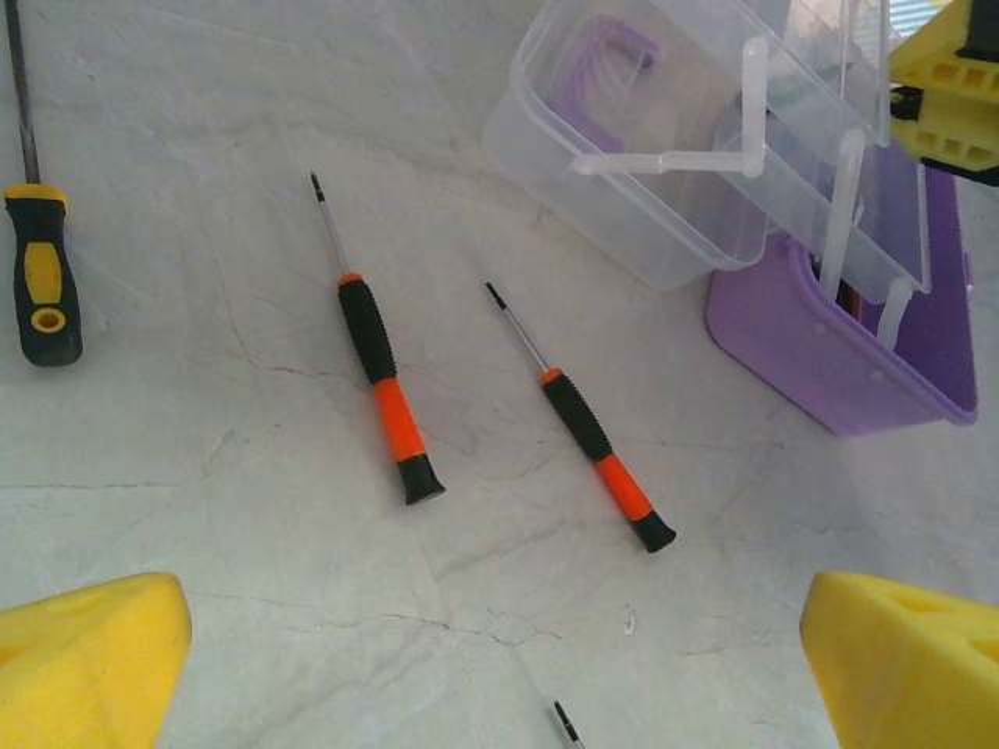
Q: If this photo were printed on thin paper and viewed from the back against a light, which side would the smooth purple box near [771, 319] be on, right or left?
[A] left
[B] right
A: A
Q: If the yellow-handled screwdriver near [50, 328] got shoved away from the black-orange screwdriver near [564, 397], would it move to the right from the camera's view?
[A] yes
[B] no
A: B
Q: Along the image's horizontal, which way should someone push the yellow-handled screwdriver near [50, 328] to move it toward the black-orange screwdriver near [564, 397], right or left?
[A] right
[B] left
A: A
